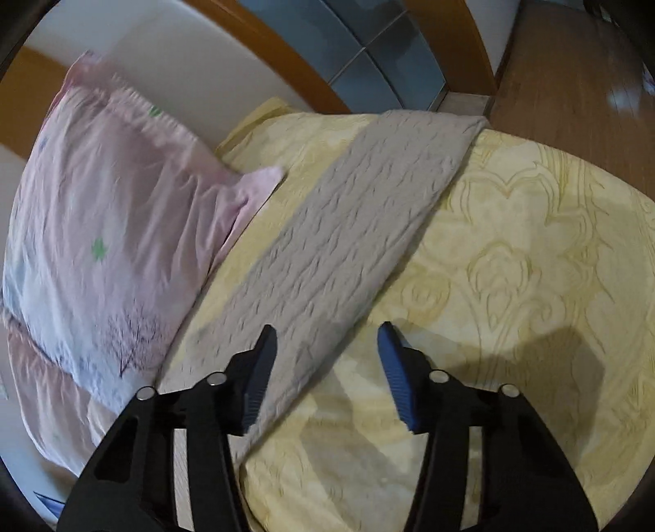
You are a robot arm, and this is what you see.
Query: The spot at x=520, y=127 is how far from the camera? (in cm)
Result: 82.7 centimetres.
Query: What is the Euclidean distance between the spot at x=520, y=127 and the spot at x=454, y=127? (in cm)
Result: 125.9 centimetres.
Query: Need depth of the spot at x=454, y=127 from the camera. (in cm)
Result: 13.7 centimetres.
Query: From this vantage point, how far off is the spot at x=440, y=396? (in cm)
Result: 6.6 centimetres.
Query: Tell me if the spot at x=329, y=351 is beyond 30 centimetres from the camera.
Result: No.
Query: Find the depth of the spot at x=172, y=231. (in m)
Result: 0.222 metres.
